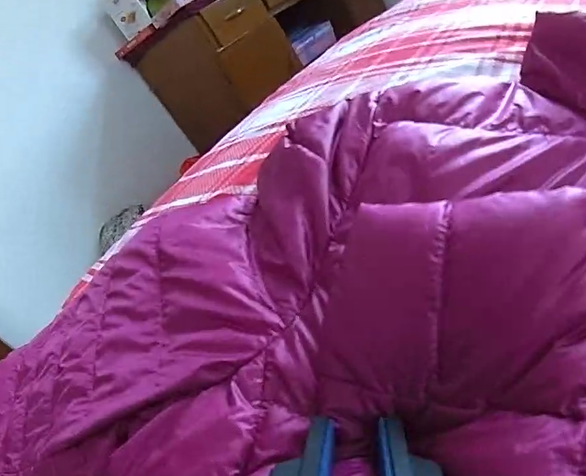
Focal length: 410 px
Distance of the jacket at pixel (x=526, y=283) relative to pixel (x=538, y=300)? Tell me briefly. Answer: Roughly 0.6 cm.
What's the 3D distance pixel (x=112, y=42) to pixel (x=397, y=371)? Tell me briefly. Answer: 198.1 cm
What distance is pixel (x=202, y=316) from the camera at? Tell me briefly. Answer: Close to 15.9 cm.
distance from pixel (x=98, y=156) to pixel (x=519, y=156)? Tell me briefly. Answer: Somewhere around 182.8 cm.
